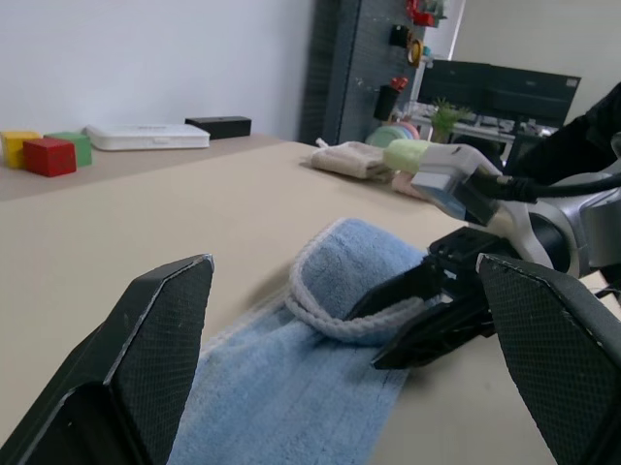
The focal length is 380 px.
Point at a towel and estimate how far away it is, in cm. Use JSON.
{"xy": [283, 392], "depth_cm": 19.3}
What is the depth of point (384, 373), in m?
0.22
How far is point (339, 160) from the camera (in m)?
0.68
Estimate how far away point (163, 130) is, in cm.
68.6
